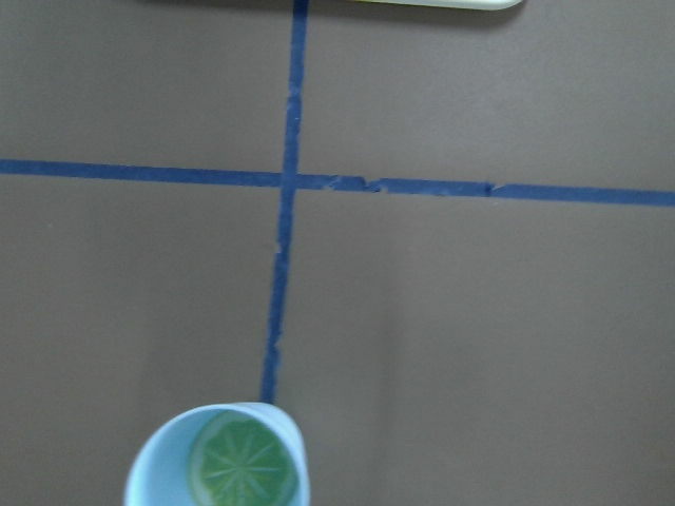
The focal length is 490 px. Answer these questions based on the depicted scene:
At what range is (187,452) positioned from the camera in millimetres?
270

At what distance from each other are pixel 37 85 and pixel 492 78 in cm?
30.8

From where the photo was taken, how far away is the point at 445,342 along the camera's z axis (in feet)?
0.979

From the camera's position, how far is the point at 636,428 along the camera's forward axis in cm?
28.8

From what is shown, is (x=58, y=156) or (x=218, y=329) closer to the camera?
(x=218, y=329)

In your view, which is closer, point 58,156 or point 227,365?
point 227,365

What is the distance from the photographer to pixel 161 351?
0.301 m

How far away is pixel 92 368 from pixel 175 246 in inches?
3.55

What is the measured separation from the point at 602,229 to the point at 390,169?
0.139 meters

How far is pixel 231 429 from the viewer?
0.936ft

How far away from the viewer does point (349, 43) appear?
0.333 m

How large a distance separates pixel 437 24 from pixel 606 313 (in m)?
0.219

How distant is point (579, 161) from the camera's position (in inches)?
12.42

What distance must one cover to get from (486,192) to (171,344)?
22.1cm

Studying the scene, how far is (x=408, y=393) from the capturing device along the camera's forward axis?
29.4 cm

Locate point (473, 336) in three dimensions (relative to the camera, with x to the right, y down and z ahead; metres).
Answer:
(0.082, 0.052, 0.298)

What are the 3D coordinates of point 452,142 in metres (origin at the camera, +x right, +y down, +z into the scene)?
(0.075, -0.071, 0.319)

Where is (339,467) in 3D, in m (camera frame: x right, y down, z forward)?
(0.000, 0.128, 0.287)

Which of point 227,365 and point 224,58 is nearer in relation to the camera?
point 227,365

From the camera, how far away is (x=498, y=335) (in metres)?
0.298

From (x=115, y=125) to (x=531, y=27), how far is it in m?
0.289
